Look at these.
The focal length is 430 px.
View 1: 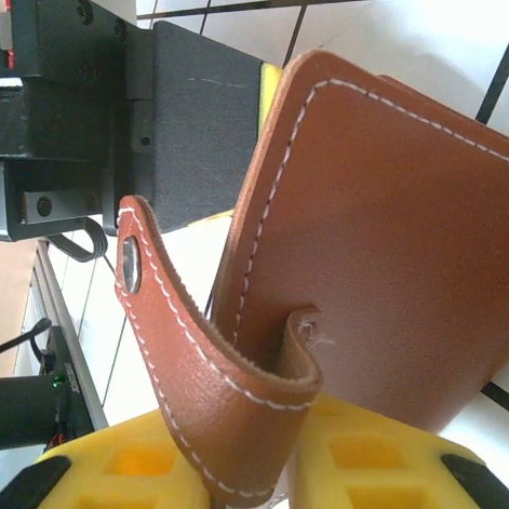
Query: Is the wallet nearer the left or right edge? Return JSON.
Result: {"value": "right"}
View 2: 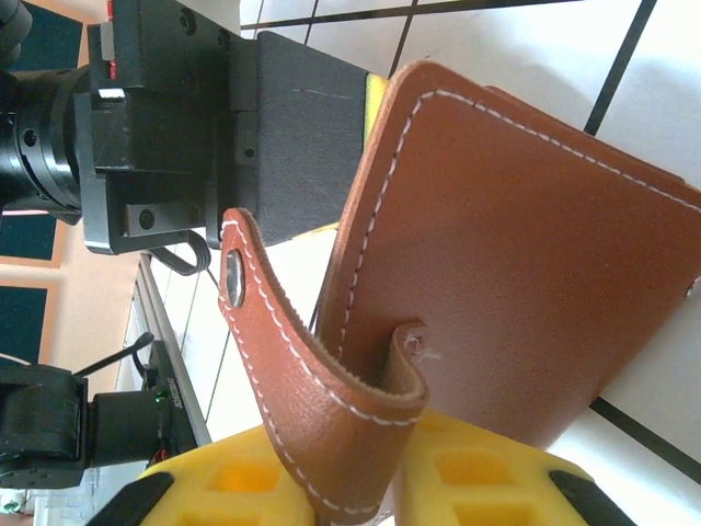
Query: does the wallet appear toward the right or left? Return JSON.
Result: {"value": "right"}
